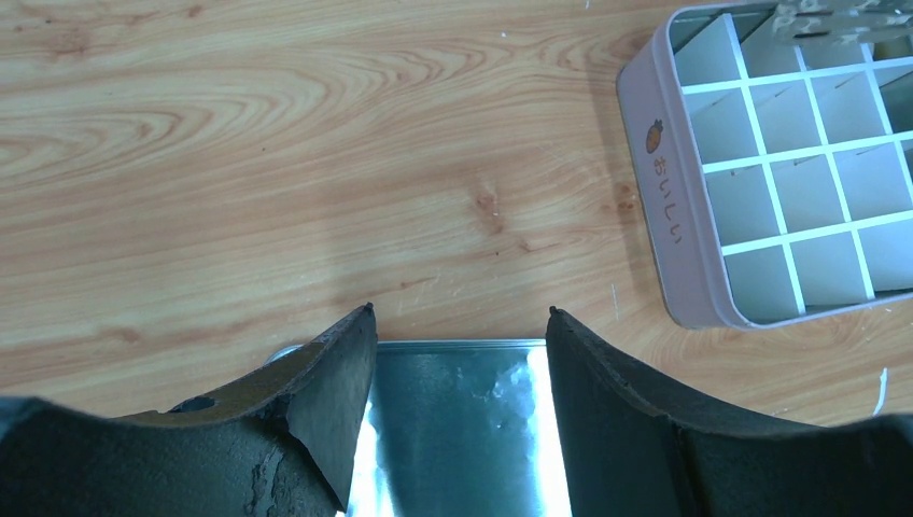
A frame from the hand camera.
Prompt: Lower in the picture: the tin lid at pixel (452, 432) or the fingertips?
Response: the tin lid at pixel (452, 432)

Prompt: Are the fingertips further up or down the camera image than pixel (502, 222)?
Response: down

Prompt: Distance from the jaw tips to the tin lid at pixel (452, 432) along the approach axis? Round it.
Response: about 1 cm

